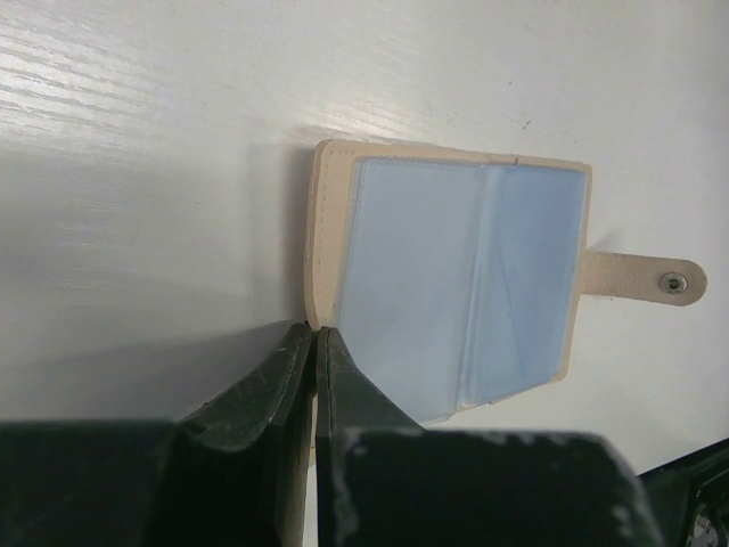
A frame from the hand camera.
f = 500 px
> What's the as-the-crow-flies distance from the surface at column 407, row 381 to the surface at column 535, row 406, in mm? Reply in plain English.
Just about 104 mm.
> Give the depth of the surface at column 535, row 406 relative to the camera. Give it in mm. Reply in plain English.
Roughly 253 mm.
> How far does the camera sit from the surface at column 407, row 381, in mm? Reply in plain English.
It's roughly 181 mm from the lens.
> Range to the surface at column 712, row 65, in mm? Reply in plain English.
Looks like 298 mm.
